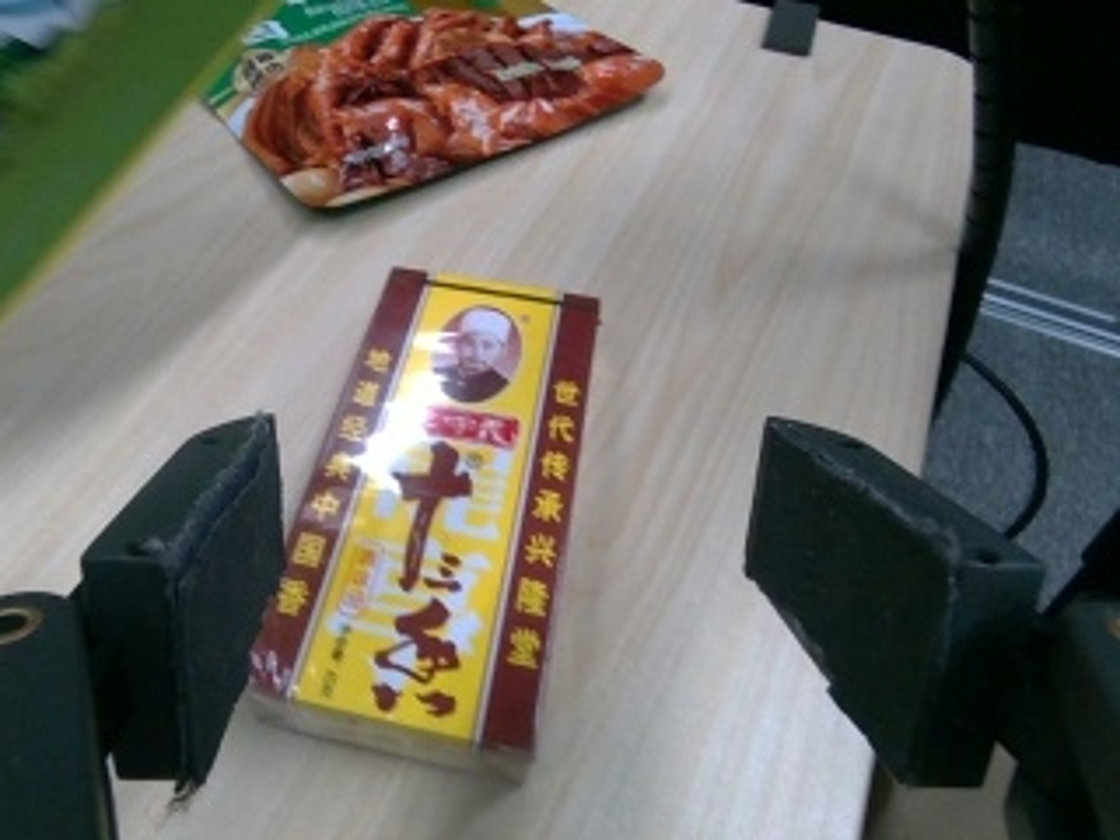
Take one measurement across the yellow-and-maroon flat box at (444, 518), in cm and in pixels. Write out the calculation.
Physical span ≈ 5.6 cm
Edge pixels: (307, 496), (562, 537)
Span in pixels = √((562 − 307)² + (537 − 496)²) = 258 px
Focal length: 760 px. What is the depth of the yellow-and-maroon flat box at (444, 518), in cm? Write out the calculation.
Depth = focal length × physical span ÷ span in pixels = 760 × 5.6 ÷ 258 = 16.5 cm
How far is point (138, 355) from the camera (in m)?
0.22
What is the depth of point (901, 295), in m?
0.24
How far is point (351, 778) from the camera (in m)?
0.16
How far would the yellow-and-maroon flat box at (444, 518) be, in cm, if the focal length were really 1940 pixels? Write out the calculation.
Depth = focal length × physical span ÷ span in pixels = 1940 × 5.6 ÷ 258 = 42.1 cm
